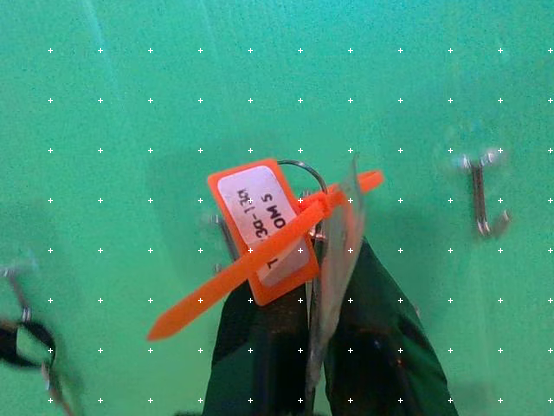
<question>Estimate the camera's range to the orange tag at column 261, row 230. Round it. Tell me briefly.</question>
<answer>3 inches.</answer>
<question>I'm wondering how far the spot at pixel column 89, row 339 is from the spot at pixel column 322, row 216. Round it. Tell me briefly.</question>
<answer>roughly 6 inches</answer>
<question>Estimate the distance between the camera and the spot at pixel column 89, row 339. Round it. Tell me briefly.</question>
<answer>Roughly 7 inches.</answer>
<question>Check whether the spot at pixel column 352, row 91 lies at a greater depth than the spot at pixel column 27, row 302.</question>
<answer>No</answer>
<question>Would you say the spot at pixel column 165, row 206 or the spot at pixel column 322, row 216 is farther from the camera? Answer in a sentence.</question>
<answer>It would be the spot at pixel column 165, row 206.</answer>
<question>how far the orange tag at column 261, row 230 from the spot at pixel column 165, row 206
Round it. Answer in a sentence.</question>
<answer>I get 3 inches.</answer>
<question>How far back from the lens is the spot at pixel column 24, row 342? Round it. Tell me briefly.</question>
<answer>Somewhere near 7 inches.</answer>
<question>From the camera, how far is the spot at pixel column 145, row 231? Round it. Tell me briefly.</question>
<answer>6 inches.</answer>
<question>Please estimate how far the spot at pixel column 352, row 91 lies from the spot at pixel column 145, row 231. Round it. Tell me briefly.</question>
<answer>Just about 4 inches.</answer>
